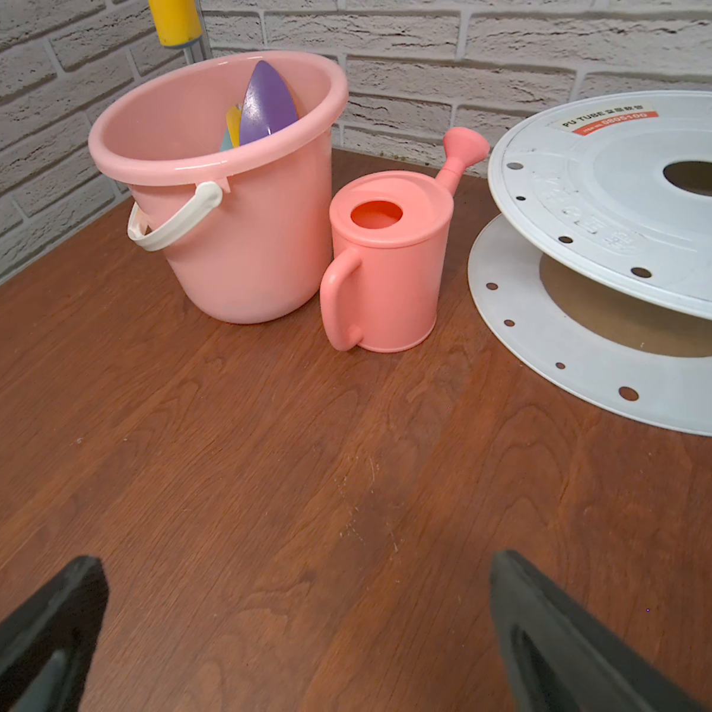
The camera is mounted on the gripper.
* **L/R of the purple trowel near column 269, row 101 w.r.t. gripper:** left
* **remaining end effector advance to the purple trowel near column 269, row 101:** 0.345 metres
